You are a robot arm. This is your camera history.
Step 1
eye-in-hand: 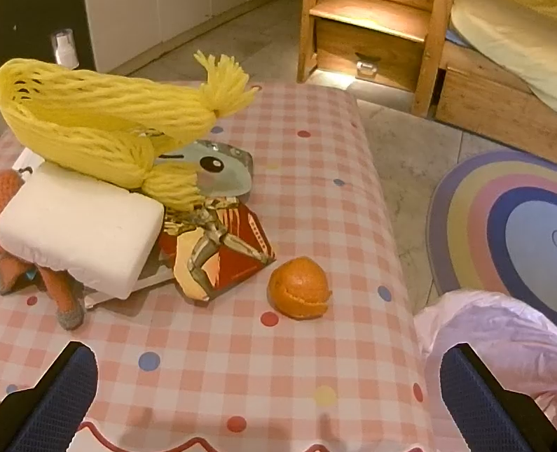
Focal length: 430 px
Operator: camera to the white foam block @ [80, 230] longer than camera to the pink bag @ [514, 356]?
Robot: No
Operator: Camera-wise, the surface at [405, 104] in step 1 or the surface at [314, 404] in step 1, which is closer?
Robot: It looks like the surface at [314, 404] in step 1 is nearer.
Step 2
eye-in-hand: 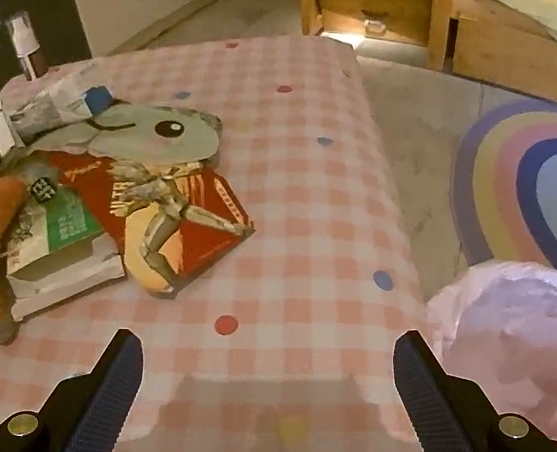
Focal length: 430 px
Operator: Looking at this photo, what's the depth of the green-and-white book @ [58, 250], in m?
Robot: I'd say 0.240 metres.
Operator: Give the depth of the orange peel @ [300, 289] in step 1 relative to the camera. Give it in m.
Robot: 0.286 metres from the camera.
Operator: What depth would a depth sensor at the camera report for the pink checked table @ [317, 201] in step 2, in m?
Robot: It's roughly 0.293 metres from the lens.
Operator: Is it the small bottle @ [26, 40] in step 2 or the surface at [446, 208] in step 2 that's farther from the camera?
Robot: The farther one is the surface at [446, 208] in step 2.
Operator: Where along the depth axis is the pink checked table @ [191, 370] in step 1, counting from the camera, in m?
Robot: 0.269 metres or so.
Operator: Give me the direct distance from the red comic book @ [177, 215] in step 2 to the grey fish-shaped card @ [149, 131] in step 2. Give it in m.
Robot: Roughly 0.091 metres.
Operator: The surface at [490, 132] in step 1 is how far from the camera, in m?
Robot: Approximately 1.305 metres.
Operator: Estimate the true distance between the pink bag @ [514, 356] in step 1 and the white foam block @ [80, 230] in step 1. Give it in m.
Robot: I get 0.560 metres.
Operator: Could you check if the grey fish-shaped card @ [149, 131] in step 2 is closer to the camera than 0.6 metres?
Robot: Yes
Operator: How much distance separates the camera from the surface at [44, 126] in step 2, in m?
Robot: The depth is 0.306 metres.
